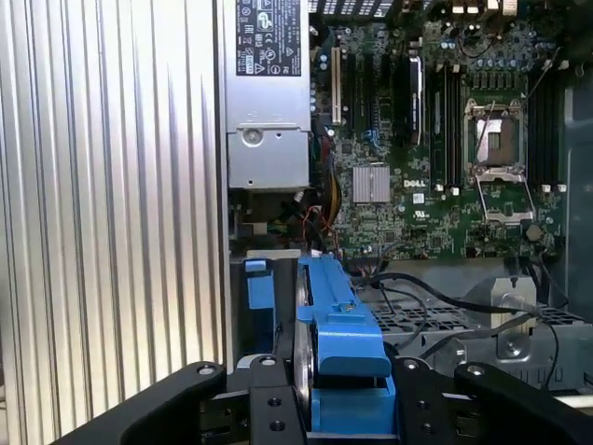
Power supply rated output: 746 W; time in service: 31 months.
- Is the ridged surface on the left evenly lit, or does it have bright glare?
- It has bright glare.
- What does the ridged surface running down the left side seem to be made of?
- It seems to be made of shiny metal, perhaps aluminum.
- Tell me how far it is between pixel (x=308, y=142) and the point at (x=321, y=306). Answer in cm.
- 19.7 cm
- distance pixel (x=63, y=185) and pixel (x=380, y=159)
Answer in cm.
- 39.5 cm
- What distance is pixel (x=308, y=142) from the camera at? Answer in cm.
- 29.8 cm
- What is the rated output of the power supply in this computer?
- 746 W
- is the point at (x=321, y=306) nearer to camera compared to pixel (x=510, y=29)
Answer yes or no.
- Yes
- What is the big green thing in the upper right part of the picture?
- It is a computer motherboard.
